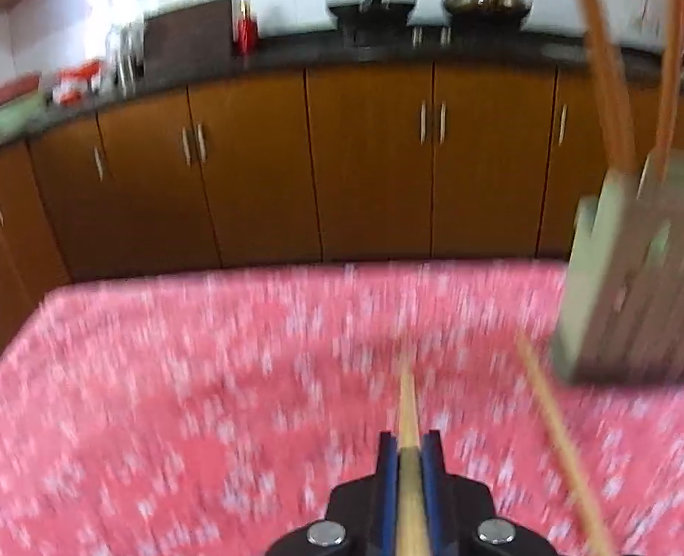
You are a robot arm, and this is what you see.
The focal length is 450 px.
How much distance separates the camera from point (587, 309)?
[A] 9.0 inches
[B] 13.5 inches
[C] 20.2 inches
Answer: A
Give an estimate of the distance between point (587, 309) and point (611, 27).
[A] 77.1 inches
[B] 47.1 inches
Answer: A
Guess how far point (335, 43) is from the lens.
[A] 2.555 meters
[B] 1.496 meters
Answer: B
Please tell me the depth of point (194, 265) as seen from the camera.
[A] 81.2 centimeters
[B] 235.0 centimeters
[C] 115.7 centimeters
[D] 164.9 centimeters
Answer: D
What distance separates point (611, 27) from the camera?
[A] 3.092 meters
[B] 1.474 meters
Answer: B
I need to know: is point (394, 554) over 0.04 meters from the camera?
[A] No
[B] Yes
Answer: B
